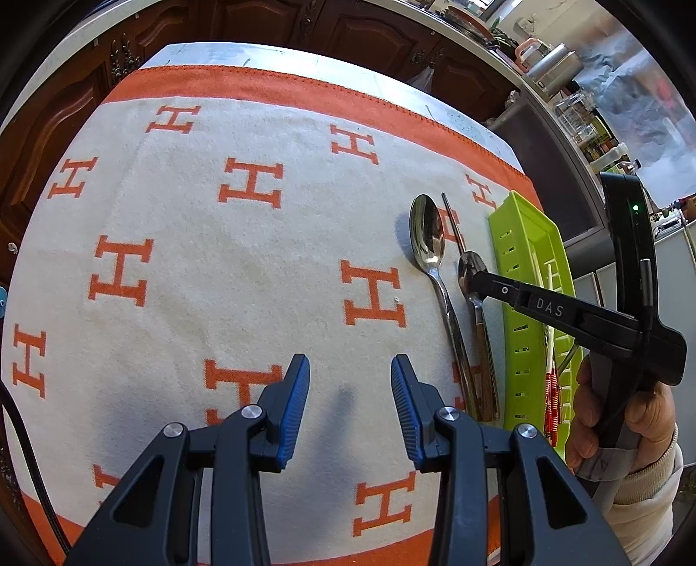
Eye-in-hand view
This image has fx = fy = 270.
please estimate depth for the surface at (174, 372)
Use inches. Return JSON.
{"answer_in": 4.9}

Guess how far the surface at (488, 345) is from the lens. Use inches. Return JSON.
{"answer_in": 8.0}

Is the surface at (289, 416) in front of the surface at (376, 180), as seen from the camera? Return JSON.
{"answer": true}

